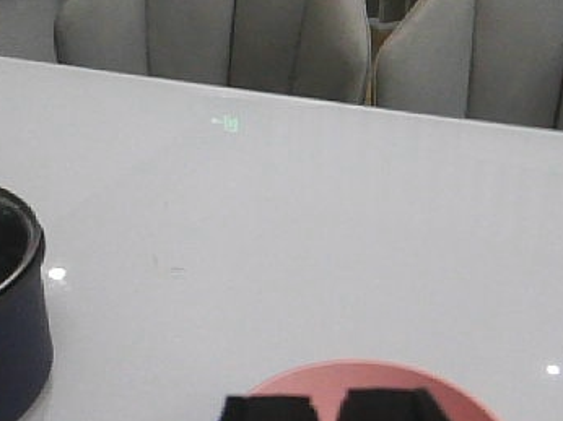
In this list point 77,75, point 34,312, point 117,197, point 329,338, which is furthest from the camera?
point 77,75

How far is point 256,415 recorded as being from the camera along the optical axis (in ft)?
0.35

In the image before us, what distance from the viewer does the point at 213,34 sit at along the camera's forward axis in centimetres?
126.1

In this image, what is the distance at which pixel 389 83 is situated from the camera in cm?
108.7

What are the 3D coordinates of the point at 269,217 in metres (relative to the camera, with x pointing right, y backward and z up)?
(-0.010, -0.671, -0.006)

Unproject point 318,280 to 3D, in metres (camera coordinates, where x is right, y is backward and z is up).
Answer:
(0.027, -0.583, -0.051)

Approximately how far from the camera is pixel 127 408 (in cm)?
45.8

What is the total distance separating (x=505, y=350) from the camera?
508 millimetres

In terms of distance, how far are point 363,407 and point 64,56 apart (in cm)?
118.1

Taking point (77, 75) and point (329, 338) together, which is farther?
point (77, 75)

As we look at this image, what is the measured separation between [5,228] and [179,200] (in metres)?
0.25

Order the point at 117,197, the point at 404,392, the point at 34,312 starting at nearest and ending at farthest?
1. the point at 404,392
2. the point at 34,312
3. the point at 117,197

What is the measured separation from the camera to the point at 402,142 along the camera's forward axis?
2.681 feet

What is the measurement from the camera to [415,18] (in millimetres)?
1096

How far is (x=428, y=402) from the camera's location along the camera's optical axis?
11.2cm

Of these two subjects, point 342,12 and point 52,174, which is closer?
point 52,174

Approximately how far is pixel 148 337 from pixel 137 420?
0.254 feet

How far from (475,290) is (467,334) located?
0.06 meters

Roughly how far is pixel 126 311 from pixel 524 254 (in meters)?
0.30

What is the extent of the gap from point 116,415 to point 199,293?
0.429ft

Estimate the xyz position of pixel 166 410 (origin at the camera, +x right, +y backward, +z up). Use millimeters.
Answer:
(-65, -456, -114)

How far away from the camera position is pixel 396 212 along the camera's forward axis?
2.234 feet

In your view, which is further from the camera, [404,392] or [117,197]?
[117,197]
